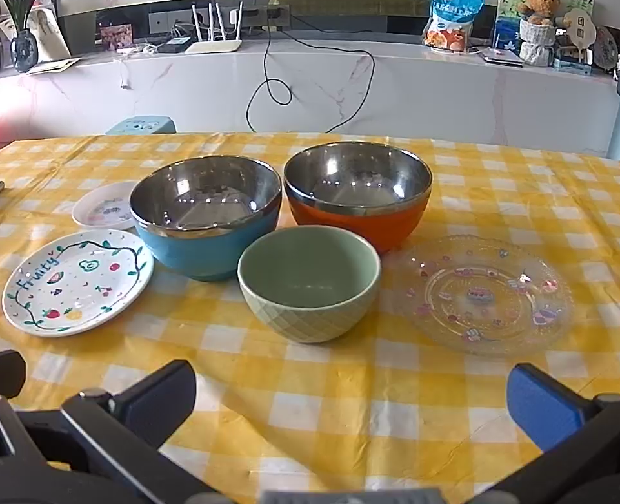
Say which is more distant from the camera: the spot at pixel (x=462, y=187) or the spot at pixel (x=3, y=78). The spot at pixel (x=3, y=78).
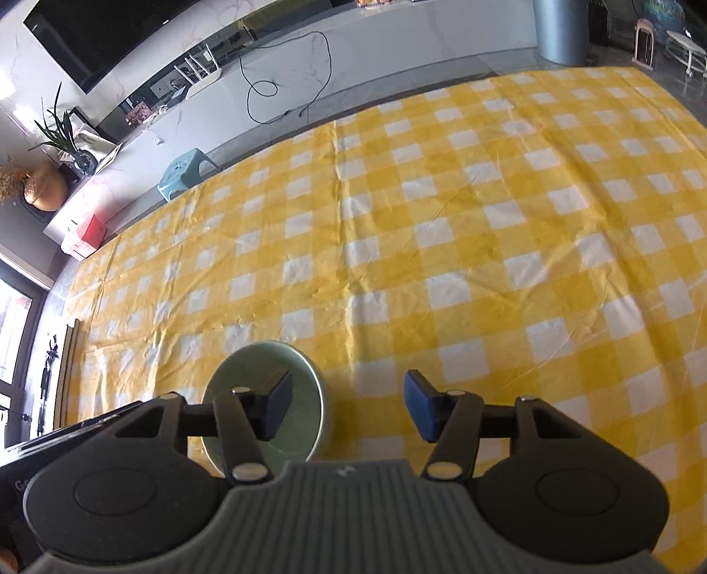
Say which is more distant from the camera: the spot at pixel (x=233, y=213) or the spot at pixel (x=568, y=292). The spot at pixel (x=233, y=213).
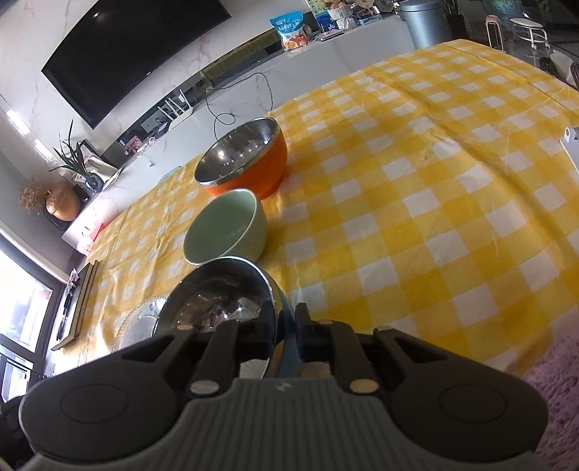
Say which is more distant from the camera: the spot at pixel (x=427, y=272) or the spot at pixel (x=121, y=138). The spot at pixel (x=121, y=138).
